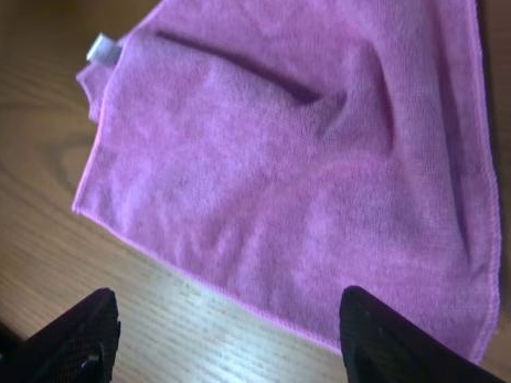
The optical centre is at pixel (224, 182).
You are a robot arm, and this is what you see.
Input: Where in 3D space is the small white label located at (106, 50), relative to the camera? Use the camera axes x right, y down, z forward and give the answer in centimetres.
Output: -8.5, -9.6, 25.7
